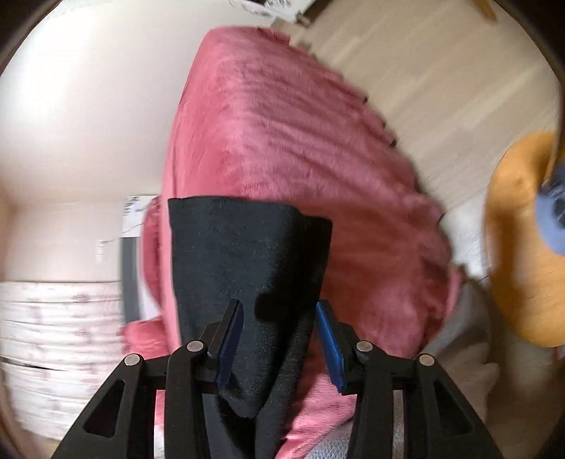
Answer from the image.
**Question:** depth of the spot at pixel (152,323)
Tell me briefly.
**Answer:** From the lens, the spot at pixel (152,323) is about 111.5 cm away.

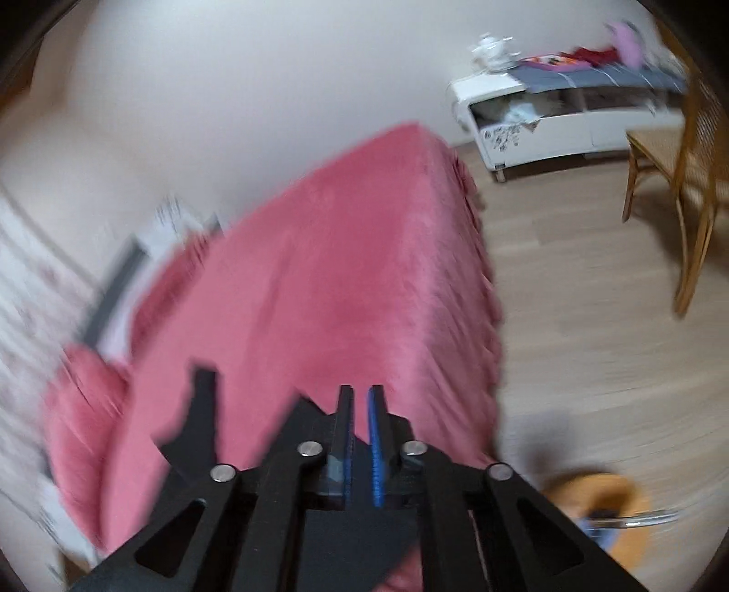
**Question:** depth of the spot at pixel (249,427)
Tell me briefly.
**Answer:** From the lens, the spot at pixel (249,427) is about 33.9 cm away.

